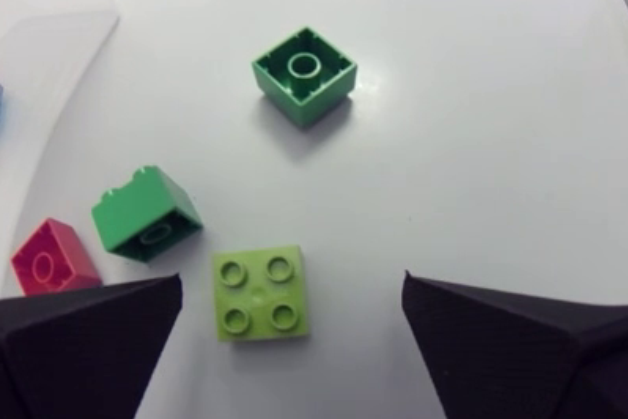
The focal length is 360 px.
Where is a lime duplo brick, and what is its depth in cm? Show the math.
Pixel: (260, 293)
Endpoints: (254, 250), (264, 339)
Span in the image = sqrt((264 - 254)^2 + (339 - 250)^2) = 90 px
Actual span: about 3.1 cm
Distance from the camera = focal length * actual span / span in the image = 360 * 3.1 / 90 = 12.4 cm
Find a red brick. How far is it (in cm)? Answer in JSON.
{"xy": [55, 259], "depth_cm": 12.6}
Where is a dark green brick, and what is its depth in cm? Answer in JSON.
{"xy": [148, 215], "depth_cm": 11.6}
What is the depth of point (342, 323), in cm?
12.9
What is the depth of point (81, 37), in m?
0.192
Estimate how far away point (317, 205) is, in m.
0.145
